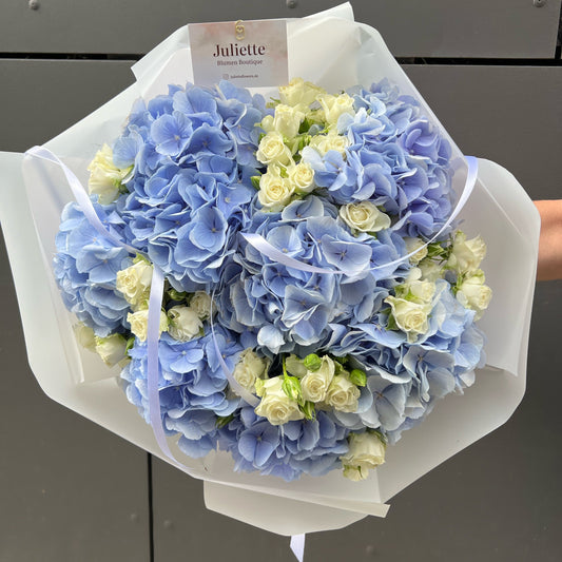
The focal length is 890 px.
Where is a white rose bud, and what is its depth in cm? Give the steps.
Location: (104, 176)
Edges: (103, 144), (107, 204)
Span in pixels = sqrt((107 - 103)^2 + (204 - 144)^2) = 60 px
Physical span ≈ 5.3 cm
Depth = focal length * physical span / span in pixels = 890 * 5.3 / 60 = 78.6 cm
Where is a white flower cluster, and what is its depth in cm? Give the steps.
Location: (293, 140)
Edges: (266, 209), (322, 89)
Span in pixels = sqrt((322 - 266)^2 + (209 - 89)^2) = 132 px
Physical span ≈ 11.5 cm
Depth = focal length * physical span / span in pixels = 890 * 11.5 / 132 = 77.5 cm
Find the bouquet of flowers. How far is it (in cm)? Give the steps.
Location: (298, 304)
Edges: (90, 171), (472, 376)
Span in pixels = sqrt((472 - 90)^2 + (376 - 171)^2) = 434 px
Physical span ≈ 37.0 cm
Depth = focal length * physical span / span in pixels = 890 * 37.0 / 434 = 75.9 cm
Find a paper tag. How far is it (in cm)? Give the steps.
Location: (239, 53)
Edges: (191, 51), (286, 54)
Span in pixels = sqrt((286 - 191)^2 + (54 - 51)^2) = 95 px
Physical span ≈ 8.6 cm
Depth = focal length * physical span / span in pixels = 890 * 8.6 / 95 = 80.6 cm
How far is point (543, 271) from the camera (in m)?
1.048
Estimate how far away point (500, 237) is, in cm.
87.3
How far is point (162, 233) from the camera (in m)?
0.742
